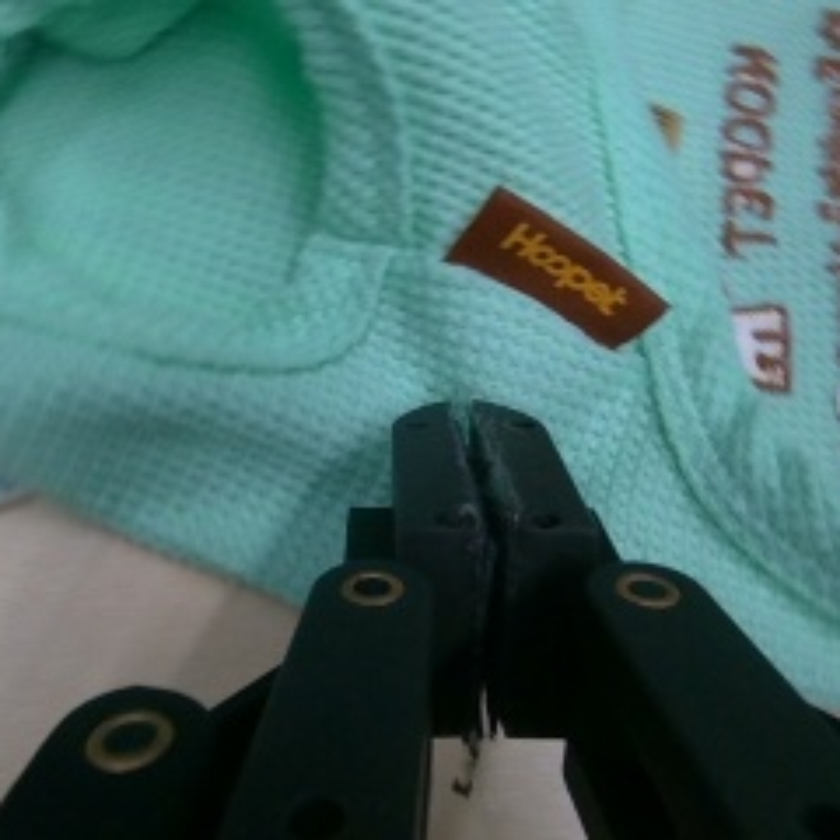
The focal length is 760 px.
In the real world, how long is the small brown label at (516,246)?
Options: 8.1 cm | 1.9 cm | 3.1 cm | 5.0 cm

3.1 cm

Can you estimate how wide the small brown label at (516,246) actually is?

1.0 cm

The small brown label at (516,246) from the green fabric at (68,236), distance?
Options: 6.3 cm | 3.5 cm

6.3 cm

